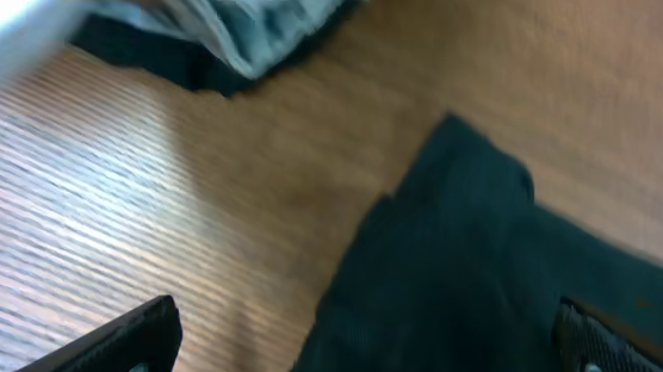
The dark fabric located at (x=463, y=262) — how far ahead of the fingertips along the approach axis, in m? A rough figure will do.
0.06 m
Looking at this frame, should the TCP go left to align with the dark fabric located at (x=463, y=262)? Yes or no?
No
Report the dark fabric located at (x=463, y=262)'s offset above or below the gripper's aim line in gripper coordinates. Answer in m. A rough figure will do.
0.03 m down
